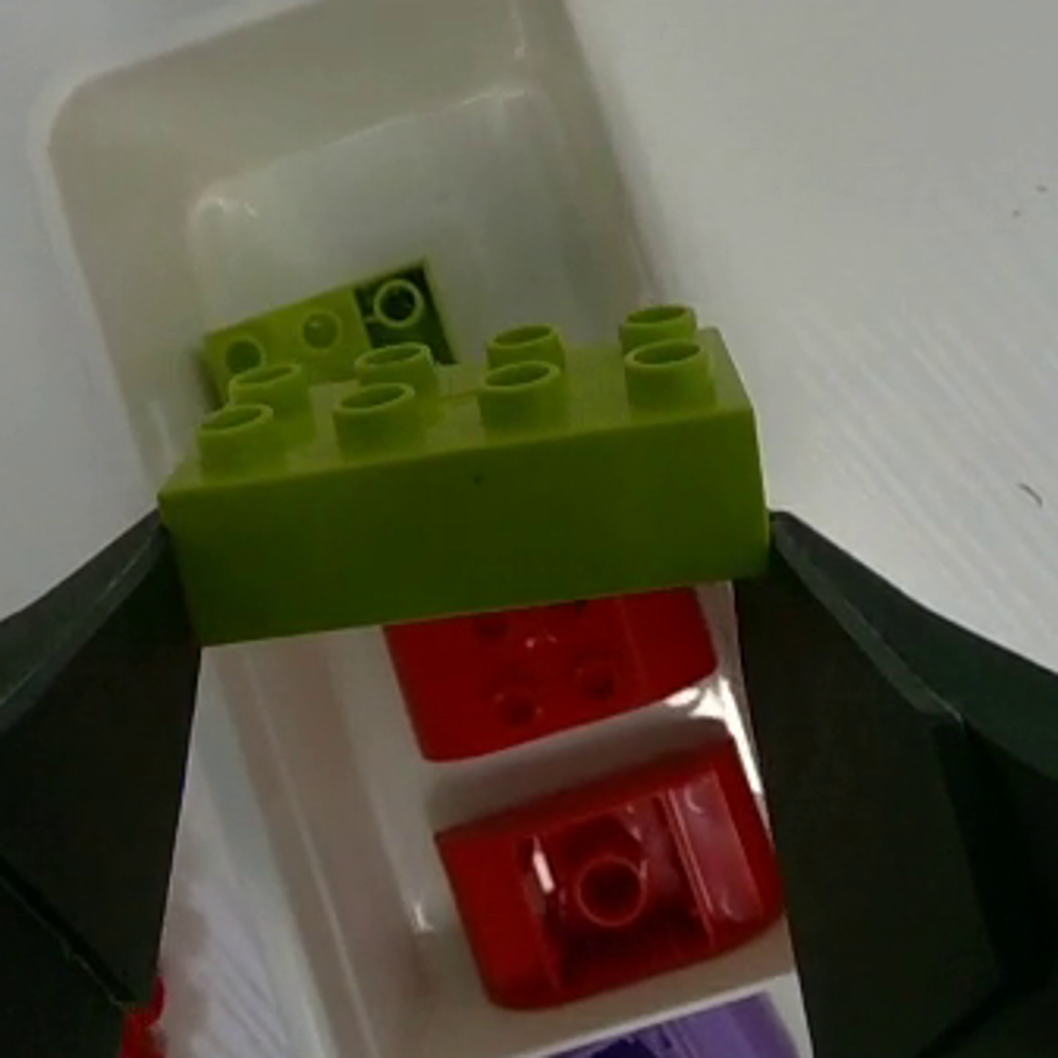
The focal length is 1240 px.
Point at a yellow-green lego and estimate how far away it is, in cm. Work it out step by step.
Location: (422, 488)
Opposite edges: (161, 514), (756, 434)
Span in pixels = √((756 - 161)² + (514 - 434)²) = 600 px
Real span ≈ 6.2 cm
Depth = focal length · real span / span in pixels = 1240 · 6.2 / 600 = 12.8 cm
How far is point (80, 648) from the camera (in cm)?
10.0
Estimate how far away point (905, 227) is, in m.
0.256
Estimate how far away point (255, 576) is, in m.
0.131
